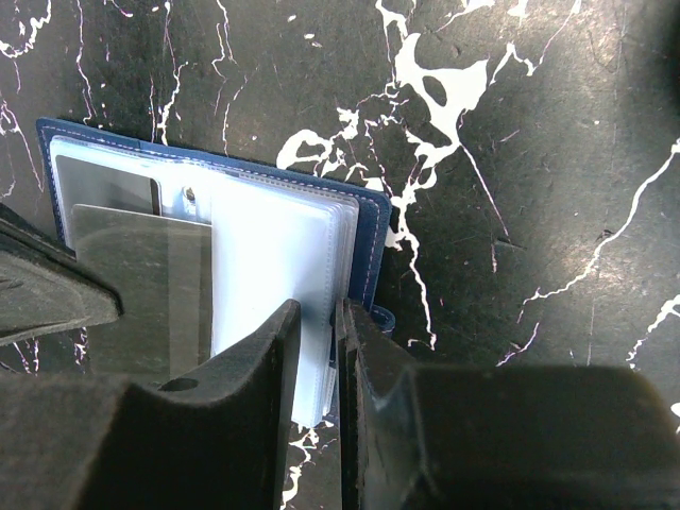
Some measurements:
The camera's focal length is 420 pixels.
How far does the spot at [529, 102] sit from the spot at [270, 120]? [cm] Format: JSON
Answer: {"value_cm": 8.2}
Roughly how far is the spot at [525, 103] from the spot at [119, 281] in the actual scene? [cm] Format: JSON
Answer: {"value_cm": 16.0}
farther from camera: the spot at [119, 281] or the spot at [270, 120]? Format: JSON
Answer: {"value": "spot at [119, 281]"}
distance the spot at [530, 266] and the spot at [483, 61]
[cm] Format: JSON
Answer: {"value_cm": 6.2}
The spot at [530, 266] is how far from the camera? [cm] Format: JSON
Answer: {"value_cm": 13.1}
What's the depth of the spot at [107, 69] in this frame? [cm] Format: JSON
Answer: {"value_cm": 16.0}
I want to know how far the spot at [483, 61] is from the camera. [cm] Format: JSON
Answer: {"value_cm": 11.5}
